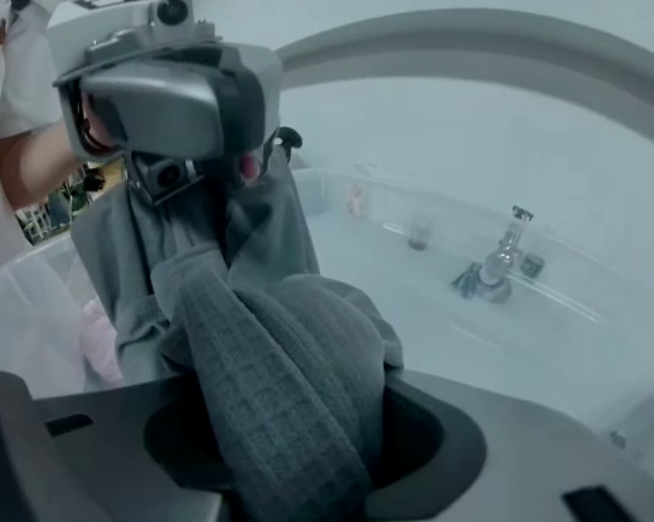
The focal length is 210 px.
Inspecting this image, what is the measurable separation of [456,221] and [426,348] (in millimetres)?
463

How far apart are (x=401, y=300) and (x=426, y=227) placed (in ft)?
1.193

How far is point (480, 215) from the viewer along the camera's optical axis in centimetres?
59.6

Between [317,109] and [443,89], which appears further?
[317,109]

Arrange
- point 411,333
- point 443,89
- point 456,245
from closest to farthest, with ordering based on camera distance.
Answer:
point 411,333
point 443,89
point 456,245

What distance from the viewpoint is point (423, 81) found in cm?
54.1

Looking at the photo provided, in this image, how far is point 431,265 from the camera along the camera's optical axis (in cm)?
64.9

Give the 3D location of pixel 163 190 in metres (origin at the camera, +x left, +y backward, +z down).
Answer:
(0.118, -0.127, -0.052)

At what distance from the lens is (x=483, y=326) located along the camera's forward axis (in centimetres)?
45.4

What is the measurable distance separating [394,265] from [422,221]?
0.793 feet

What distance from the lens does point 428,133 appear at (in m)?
0.613

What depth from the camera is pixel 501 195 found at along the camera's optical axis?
0.529 meters

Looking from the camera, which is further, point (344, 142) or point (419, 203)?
point (344, 142)

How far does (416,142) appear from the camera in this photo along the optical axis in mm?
652

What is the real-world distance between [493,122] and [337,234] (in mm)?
622

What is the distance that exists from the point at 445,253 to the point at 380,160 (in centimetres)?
42.6

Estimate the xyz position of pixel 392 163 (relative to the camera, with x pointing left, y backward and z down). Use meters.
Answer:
(-0.248, -0.746, -0.365)

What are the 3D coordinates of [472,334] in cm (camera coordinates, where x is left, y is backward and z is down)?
(-34.2, -43.6, 17.1)

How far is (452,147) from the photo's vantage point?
580mm

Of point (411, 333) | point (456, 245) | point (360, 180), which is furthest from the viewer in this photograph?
point (360, 180)

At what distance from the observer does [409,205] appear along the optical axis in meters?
0.768

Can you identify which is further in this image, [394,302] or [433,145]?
[433,145]

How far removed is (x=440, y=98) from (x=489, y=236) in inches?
18.26
